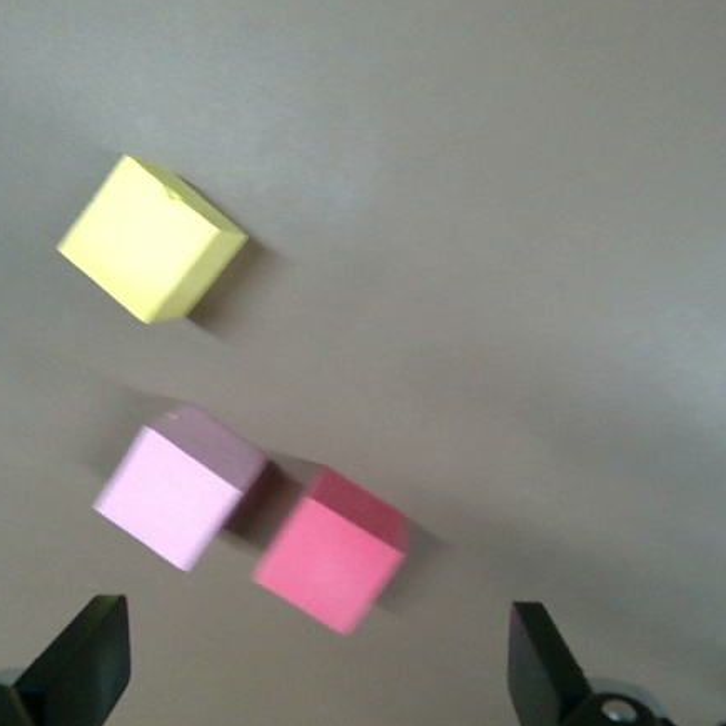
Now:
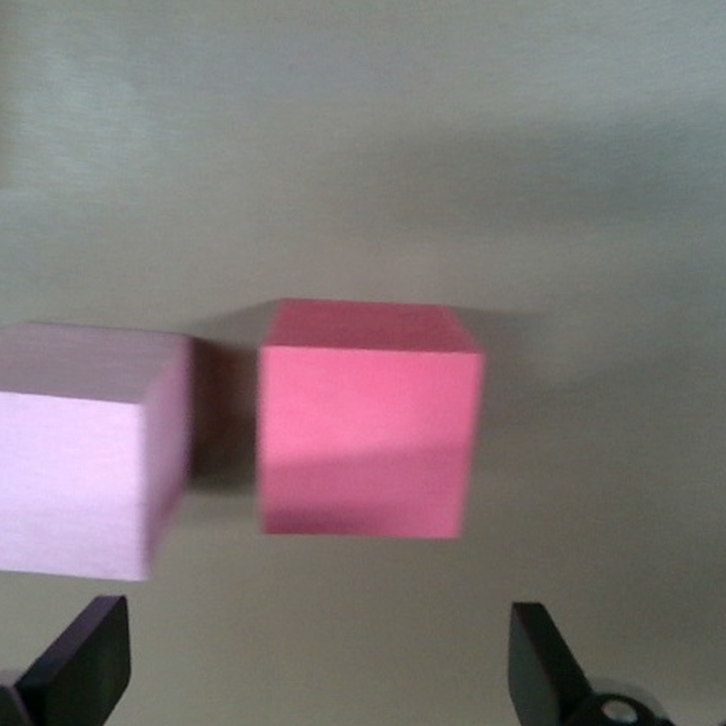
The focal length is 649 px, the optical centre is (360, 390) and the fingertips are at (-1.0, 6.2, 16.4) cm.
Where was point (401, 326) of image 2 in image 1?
[377, 517]
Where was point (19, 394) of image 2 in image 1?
[186, 455]
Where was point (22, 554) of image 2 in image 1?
[136, 525]
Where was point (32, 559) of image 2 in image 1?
[139, 530]
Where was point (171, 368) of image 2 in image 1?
[253, 472]
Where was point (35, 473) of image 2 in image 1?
[168, 492]
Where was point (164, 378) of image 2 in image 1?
[247, 476]
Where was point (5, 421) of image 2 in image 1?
[172, 462]
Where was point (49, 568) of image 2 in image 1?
[143, 539]
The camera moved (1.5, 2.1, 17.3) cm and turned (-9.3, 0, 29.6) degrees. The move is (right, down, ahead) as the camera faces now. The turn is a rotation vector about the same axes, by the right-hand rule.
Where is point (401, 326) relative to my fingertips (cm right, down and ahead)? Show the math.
Same point in image 1: (377, 517)
Lens distortion: small
Without the rotation = (377, 517) rotated by (9.3, 0, -29.6) degrees = (410, 390)
Shift in y = 390 - 326 = 64 px
Pixels from centre = 390 - 390 = 0 px
Depth = (focal length * move down - pixels from centre * move ahead) / shift = (649 * 2.1 - 0 * 17.3) / 64 = (1362.9 - 0) / 64 = 1362.9 / 64 = 21.3 cm
Right of the camera = (x - centre x) * depth / focal length = (401 - 360) * 21.3 / 649 = 1.3 cm
Down from the camera = (y - centre y) * depth / focal length = (326 - 390) * 21.3 / 649 = -2.1 cm
From the fingertips = (right, down, depth) - fingertips = (1.3, -2.1, 21.3) - (-1.0, 6.2, 16.4) = (2.3, -8.3, 4.9) cm
Would the fingertips close on that exact spot? no
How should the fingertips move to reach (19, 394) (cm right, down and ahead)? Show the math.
Same point in image 1: (186, 455)
Lens distortion: small
Without the rotation = (186, 455) rotated by (9.3, 0, -29.6) degrees = (216, 430)
Shift in x = 216 - 19 = 197 px
Pixels from centre = 216 - 360 = -144 px
Depth = (focal length * move right - pixels from centre * move ahead) / shift = (649 * 1.5 - (-144) * 17.3) / 197 = (973.5 - (-2491.2)) / 197 = 3464.7 / 197 = 17.6 cm
Right of the camera = (x - centre x) * depth / focal length = (19 - 360) * 17.6 / 649 = -9.2 cm
Down from the camera = (y - centre y) * depth / focal length = (394 - 390) * 17.6 / 649 = 0.1 cm
From the fingertips = (right, down, depth) - fingertips = (-9.2, 0.1, 17.6) - (-1.0, 6.2, 16.4) = (-8.2, -6.1, 1.2) cm
Would the fingertips close on that exact spot? no
